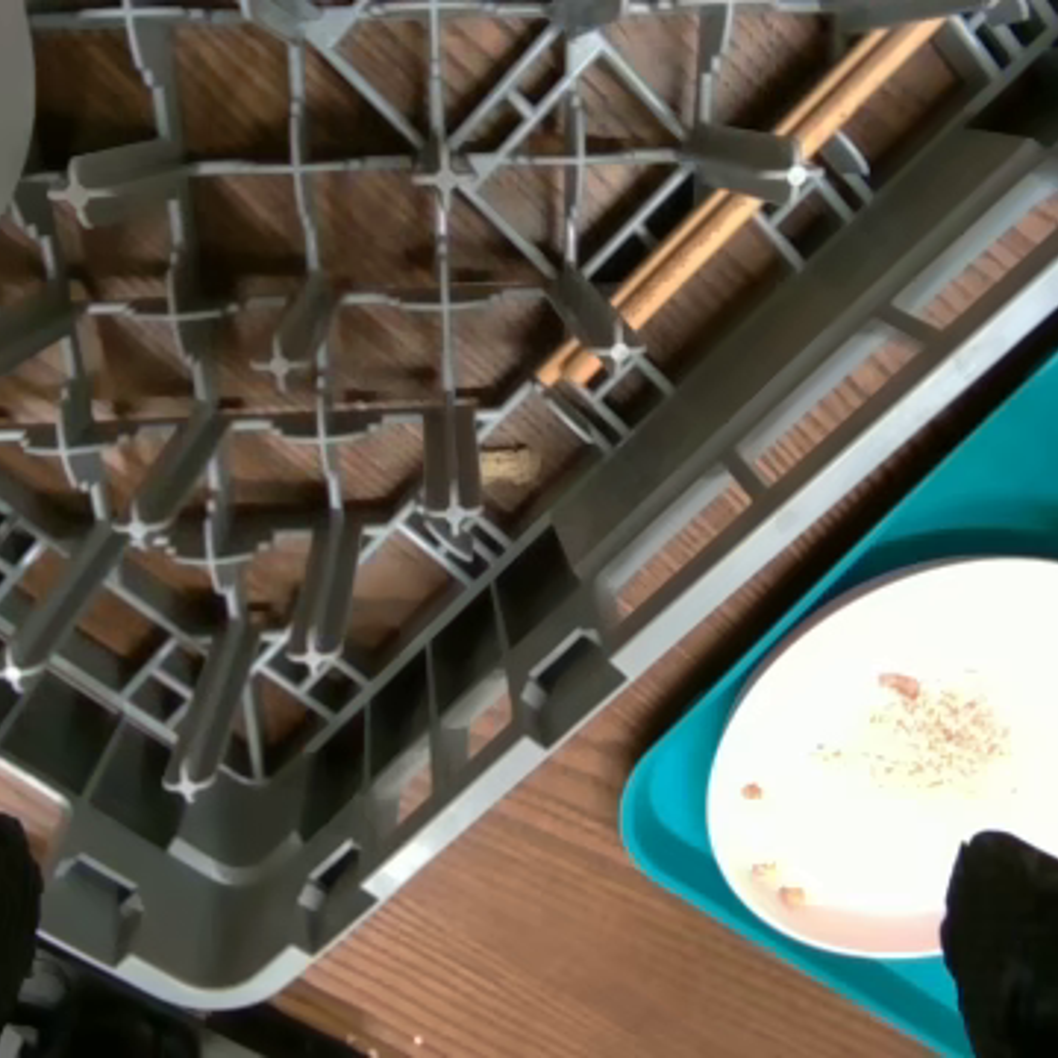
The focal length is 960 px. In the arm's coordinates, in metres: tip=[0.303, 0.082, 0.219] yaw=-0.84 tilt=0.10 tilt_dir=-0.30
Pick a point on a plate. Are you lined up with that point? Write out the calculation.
Plate: at (953, 715)
Spot straight below the gripper: (438, 363)
Offset right in the image ≈ 0.197 m
Offset up in the image ≈ -0.139 m
Image right, in the arm's axes = (cos(yaw), sin(yaw)) = (cos(-0.84), sin(-0.84)) = (0.667, -0.745)
Image up, in the arm's axes = (-sin(yaw), cos(yaw)) = (0.745, 0.667)
Move = offset right × image right + offset up × image up = 0.197 × (0.667, -0.745) + (-0.139) × (0.745, 0.667) = (0.028, -0.239) m
New position = tip + move = (0.303, 0.082) + (0.028, -0.239) = (0.331, -0.157) m
Distance to move = √(0.028² + (-0.239)²) = 0.241 m
Lined up (within 0.02 m)? 0.241 ≥ 0.02, so no
